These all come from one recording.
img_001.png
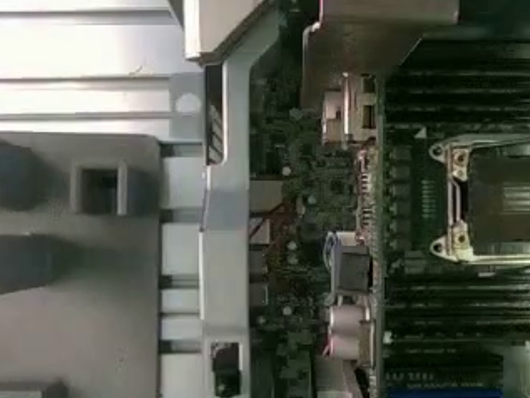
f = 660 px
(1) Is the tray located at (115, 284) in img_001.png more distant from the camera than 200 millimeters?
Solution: yes
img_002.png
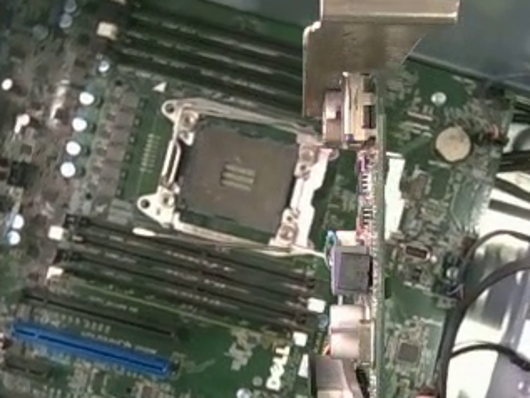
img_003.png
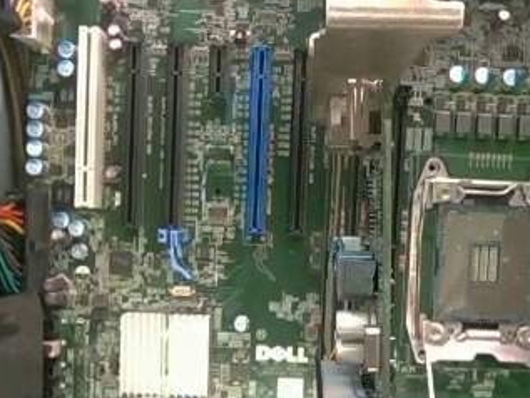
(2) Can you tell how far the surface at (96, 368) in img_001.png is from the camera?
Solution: 394 millimeters
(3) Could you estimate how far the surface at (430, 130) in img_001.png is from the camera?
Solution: 380 millimeters
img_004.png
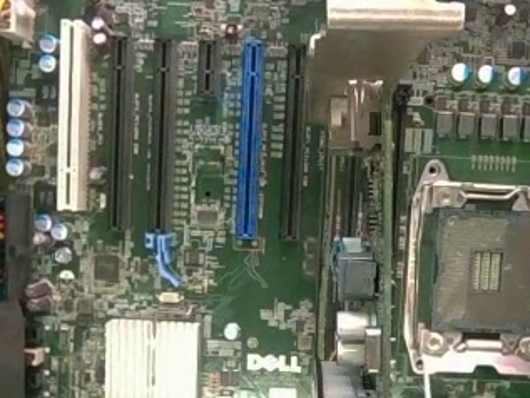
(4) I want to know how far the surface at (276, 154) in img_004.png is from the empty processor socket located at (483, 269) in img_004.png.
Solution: 113 millimeters
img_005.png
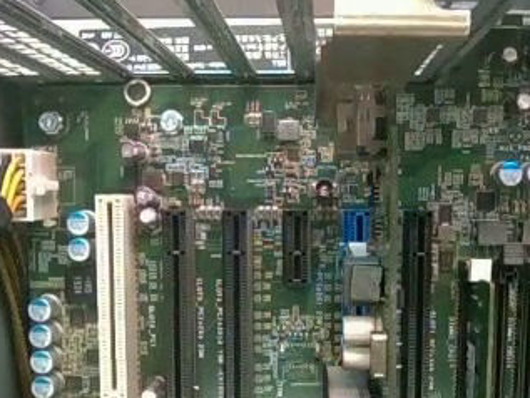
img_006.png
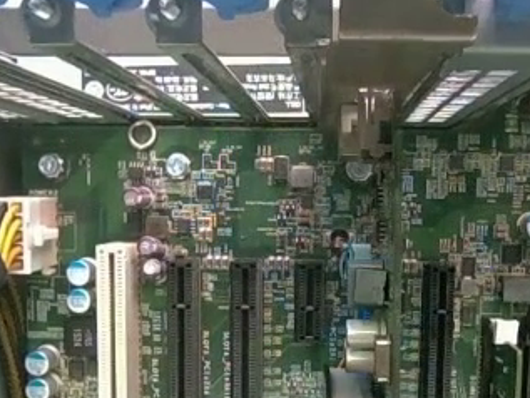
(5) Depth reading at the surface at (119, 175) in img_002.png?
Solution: 383 millimeters
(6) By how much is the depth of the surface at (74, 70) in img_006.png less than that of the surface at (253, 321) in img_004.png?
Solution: 179 millimeters
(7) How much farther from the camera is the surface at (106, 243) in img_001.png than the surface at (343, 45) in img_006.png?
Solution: 290 millimeters
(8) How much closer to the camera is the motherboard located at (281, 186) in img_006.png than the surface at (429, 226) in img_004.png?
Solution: 97 millimeters
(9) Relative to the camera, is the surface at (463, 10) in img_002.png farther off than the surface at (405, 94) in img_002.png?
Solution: no
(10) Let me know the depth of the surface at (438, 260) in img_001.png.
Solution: 375 millimeters
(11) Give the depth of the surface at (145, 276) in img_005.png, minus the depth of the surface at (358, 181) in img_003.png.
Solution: -95 millimeters
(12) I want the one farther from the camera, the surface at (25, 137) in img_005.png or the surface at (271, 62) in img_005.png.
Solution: the surface at (25, 137) in img_005.png
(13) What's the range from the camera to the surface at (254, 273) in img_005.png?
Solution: 228 millimeters
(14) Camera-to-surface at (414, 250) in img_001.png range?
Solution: 376 millimeters
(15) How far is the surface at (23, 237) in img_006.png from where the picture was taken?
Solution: 198 millimeters
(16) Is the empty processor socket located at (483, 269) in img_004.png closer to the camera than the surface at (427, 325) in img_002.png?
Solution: yes
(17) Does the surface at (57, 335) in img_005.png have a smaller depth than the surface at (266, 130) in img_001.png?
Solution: yes
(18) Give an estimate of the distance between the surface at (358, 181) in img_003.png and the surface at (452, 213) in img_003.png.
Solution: 49 millimeters
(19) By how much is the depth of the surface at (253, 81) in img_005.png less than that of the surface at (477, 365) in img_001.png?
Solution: 145 millimeters
